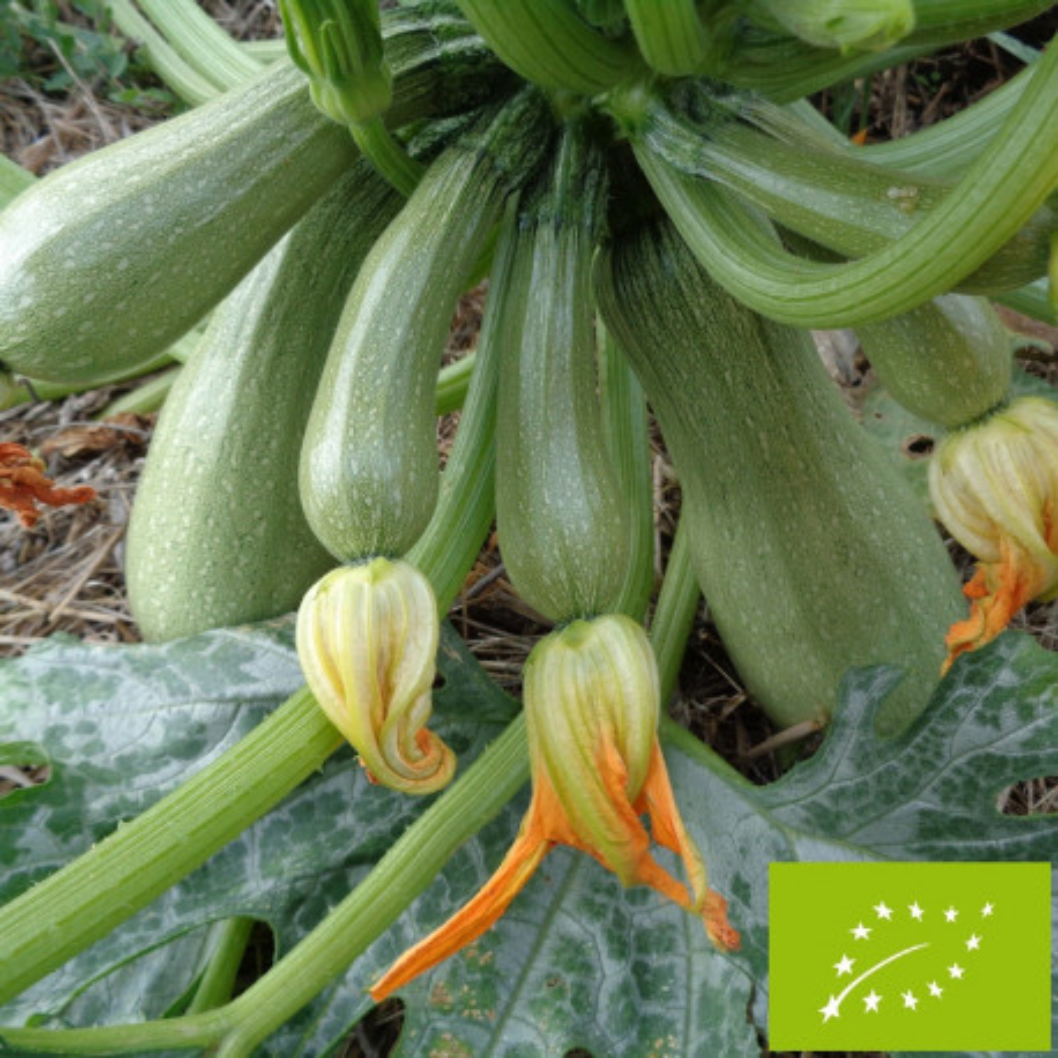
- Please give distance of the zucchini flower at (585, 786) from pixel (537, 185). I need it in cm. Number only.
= 21.3
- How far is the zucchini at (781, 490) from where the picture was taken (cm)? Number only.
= 68.4
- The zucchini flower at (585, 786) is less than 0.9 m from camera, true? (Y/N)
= Y.
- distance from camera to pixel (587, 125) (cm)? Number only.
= 64.4
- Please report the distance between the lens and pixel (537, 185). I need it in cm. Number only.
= 64.9
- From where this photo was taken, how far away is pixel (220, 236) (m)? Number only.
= 0.611
